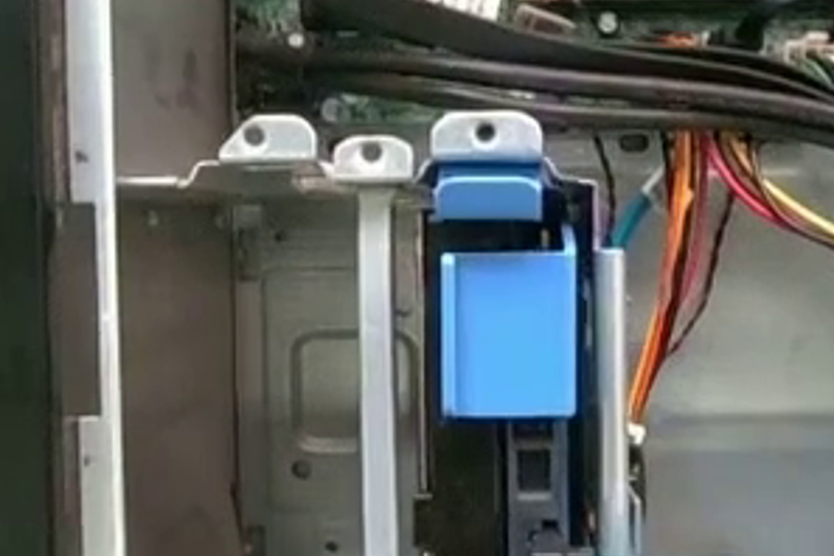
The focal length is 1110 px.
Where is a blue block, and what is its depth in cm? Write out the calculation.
Location: (506, 299)
Endpoints: (511, 254), (511, 417)
Apparent span = 417 - 254 = 163 px
Physical span: about 2.6 cm
Depth = focal length * physical span / apparent span = 1110 * 2.6 / 163 = 17.7 cm
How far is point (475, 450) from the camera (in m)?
0.181
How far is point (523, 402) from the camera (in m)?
0.176
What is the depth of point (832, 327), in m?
0.335
